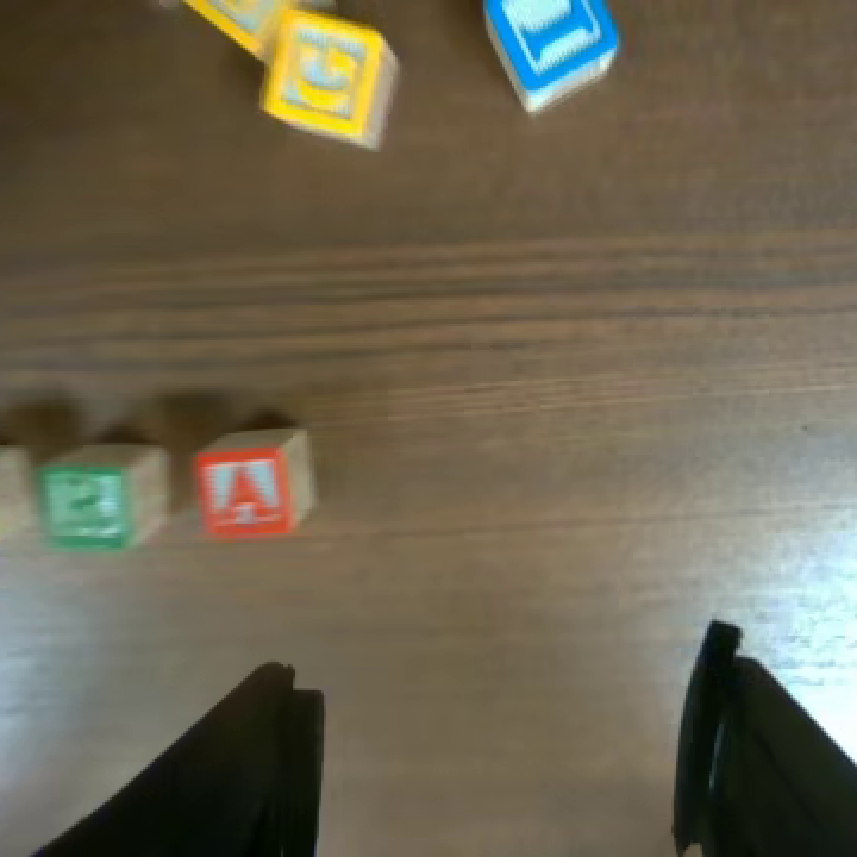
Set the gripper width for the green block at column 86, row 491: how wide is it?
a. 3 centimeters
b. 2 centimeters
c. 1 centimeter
a.
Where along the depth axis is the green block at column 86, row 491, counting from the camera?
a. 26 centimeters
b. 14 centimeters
a.
